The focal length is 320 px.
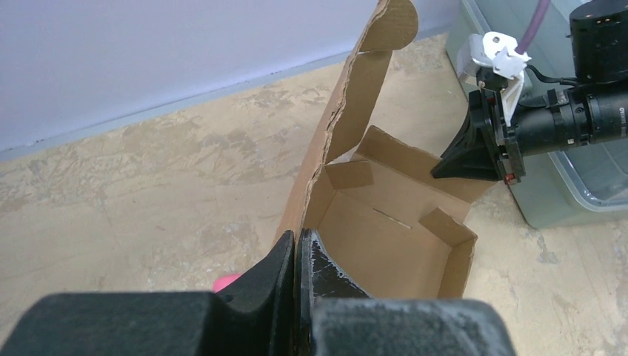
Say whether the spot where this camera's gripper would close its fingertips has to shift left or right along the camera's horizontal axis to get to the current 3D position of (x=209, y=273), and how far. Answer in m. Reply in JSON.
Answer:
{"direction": "left", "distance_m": 0.129}

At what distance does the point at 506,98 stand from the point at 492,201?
0.25m

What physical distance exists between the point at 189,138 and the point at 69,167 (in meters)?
0.17

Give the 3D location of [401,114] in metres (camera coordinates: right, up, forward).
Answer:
(0.142, 0.115, 0.551)

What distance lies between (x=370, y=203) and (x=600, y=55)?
0.939 ft

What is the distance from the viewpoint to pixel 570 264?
0.45 metres

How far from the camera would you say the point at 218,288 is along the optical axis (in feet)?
1.22

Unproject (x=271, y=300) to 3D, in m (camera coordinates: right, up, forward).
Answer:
(-0.011, -0.027, 0.071)

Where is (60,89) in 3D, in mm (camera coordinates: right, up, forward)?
(-360, 127, 438)

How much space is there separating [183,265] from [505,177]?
393mm

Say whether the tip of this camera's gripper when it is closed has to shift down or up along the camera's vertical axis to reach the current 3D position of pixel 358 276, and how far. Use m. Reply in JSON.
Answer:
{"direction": "down", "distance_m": 0.100}

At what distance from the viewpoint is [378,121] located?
538 mm

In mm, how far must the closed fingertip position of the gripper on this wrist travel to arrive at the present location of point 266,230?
291

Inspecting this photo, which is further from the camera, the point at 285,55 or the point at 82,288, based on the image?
the point at 285,55

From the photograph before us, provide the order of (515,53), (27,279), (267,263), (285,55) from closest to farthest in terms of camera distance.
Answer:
(267,263), (515,53), (27,279), (285,55)

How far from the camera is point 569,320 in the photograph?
40.8cm

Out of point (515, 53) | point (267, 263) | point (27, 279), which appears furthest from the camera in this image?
point (27, 279)

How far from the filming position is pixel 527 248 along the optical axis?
45.1 cm

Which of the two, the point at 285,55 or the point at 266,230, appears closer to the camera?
the point at 266,230

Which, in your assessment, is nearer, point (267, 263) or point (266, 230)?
point (267, 263)

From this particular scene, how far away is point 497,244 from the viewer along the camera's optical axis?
1.478ft

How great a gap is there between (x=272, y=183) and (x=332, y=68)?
26.3cm

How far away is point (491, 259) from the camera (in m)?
0.44

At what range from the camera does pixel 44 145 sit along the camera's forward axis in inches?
18.15

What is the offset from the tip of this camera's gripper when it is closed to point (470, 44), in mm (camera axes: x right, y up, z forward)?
(140, 142, 126)

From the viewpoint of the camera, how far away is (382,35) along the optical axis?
0.774 feet

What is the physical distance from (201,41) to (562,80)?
463 mm
